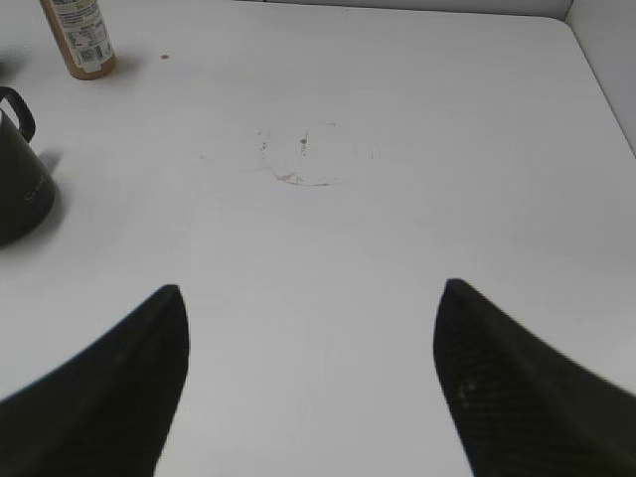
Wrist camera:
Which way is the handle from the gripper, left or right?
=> left
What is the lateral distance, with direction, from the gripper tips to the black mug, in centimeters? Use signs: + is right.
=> -21.3
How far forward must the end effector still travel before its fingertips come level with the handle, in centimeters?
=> 33.7
